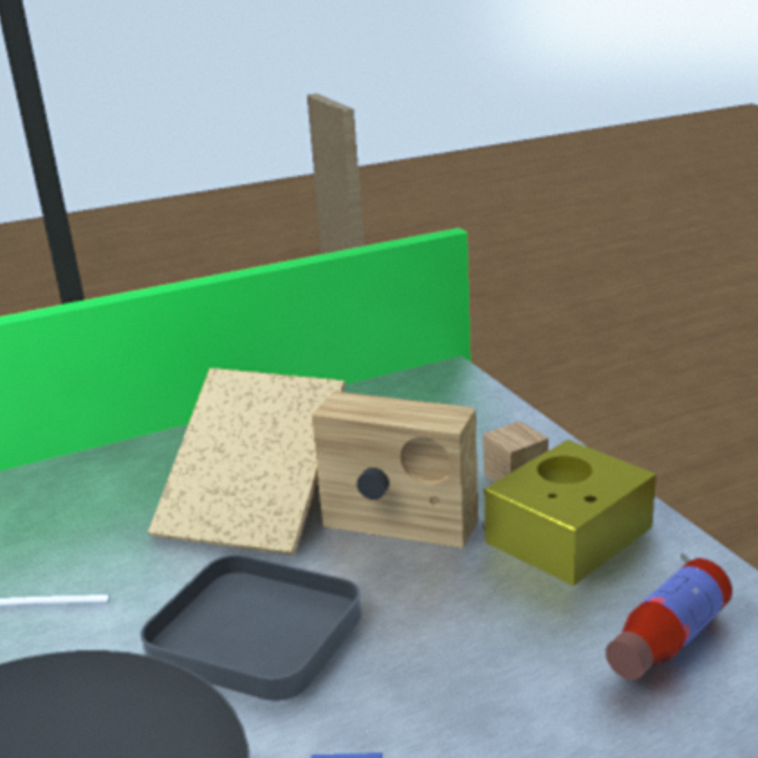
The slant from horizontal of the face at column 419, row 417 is 0°.
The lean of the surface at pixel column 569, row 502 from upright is 90°.
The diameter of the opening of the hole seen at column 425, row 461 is 4 cm.
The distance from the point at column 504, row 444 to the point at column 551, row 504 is 12 cm.
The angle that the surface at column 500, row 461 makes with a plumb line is 0°.
